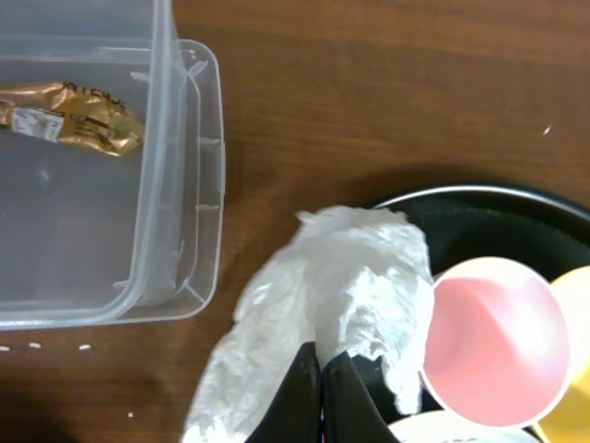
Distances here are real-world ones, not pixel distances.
| Euclidean distance the point at <479, 351> to the point at <225, 198> | 18.7 cm |
| the point at <548, 225> or the point at <554, 335> in front | The point at <554, 335> |
| camera depth of the point at <208, 105> | 28.7 cm |
